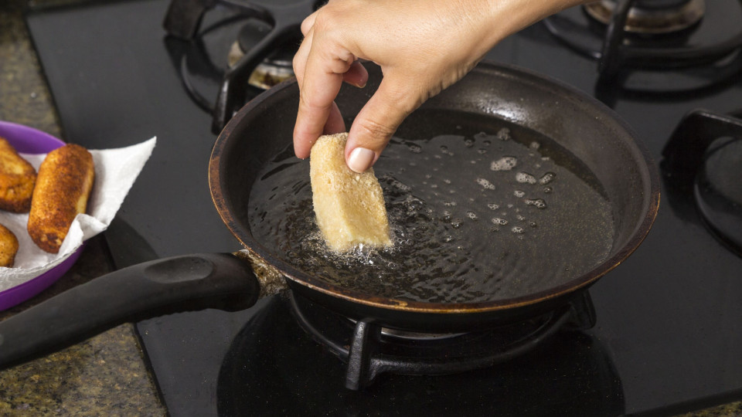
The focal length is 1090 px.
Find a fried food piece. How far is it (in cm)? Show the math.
Pixel: (346, 198)
Edges: (320, 137), (369, 245)
Apparent span = sqrt((369 - 320)^2 + (245 - 137)^2) = 119 px
Physical span ≈ 6.6 cm
Depth = focal length * physical span / apparent span = 1090 * 6.6 / 119 = 60.5 cm
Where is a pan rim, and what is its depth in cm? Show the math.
Pixel: (447, 306)
Edges: (224, 223), (657, 205)
Apparent span = sqrt((657 - 224)^2 + (223 - 205)^2) = 433 px
Physical span ≈ 21.5 cm
Depth = focal length * physical span / apparent span = 1090 * 21.5 / 433 = 54.1 cm
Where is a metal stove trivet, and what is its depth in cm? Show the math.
Pixel: (431, 349)
Edges: (315, 340), (593, 323)
Apparent span = sqrt((593 - 315)^2 + (340 - 323)^2) = 279 px
Physical span ≈ 15.1 cm
Depth = focal length * physical span / apparent span = 1090 * 15.1 / 279 = 59.0 cm
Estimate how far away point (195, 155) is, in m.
0.74
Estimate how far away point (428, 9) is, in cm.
54.4
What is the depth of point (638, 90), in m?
0.80
